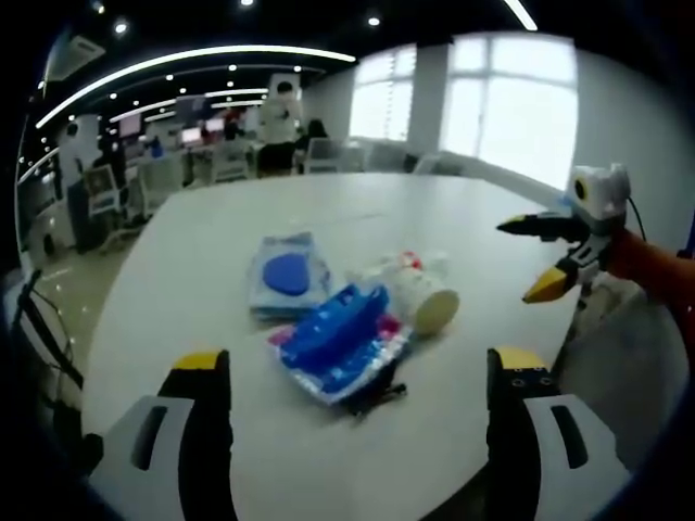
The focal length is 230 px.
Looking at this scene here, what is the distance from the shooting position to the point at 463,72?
2.02 metres

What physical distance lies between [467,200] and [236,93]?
630.4cm

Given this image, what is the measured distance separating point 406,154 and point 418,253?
250.8 centimetres

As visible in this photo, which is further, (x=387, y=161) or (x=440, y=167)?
(x=440, y=167)

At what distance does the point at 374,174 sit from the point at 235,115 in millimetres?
4937

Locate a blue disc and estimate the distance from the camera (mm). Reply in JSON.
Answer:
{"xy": [288, 275], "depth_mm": 357}

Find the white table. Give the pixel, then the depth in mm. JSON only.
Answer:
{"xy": [217, 239], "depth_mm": 454}

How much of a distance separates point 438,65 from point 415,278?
137.73 inches

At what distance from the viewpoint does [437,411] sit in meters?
0.19

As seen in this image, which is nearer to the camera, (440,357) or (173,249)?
(440,357)

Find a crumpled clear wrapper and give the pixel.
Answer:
[418,264]

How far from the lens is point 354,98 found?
399.2 centimetres

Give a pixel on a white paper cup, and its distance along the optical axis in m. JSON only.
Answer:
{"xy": [418, 299], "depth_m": 0.266}

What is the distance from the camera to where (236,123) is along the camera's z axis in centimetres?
419.3

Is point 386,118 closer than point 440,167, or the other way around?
point 440,167

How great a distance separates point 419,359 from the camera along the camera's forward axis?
24.8cm

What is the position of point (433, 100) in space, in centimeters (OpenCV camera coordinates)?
(107.7, -216.6, 256.1)

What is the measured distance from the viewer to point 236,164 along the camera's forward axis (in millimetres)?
2577

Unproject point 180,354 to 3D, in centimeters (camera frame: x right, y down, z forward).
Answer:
(-21.5, 12.1, 20.1)

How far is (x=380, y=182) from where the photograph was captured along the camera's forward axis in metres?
1.07

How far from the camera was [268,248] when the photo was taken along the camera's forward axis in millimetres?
419
